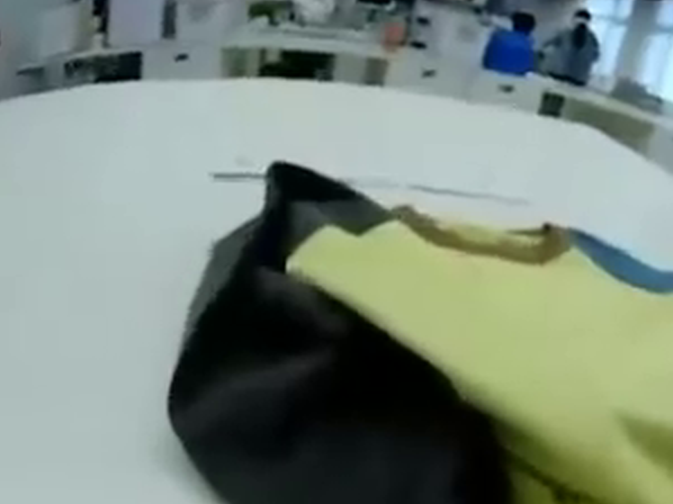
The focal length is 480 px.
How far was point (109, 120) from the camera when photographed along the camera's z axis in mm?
626

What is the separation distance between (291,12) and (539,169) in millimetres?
5073

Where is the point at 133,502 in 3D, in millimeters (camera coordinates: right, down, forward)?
(-73, 77, 134)

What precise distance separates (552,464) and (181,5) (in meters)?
2.386

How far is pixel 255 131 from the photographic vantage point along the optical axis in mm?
560

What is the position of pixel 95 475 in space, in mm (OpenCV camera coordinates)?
(-91, 72, 142)

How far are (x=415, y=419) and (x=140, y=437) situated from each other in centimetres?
10.3

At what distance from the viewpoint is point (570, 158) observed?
2.104 ft

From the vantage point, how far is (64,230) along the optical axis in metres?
0.316

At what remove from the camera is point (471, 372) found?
0.141 metres

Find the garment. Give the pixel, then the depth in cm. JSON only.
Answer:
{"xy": [478, 399], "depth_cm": 13.4}

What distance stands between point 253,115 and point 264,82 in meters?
0.312

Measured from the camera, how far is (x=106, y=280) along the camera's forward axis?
0.839ft

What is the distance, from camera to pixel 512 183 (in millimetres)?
472

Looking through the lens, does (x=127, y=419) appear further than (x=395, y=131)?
No

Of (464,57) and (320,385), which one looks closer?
(320,385)

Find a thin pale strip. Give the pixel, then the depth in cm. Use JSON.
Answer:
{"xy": [467, 194], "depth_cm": 41.8}

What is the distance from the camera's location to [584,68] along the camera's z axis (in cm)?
342.1

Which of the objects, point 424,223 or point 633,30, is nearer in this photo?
point 424,223
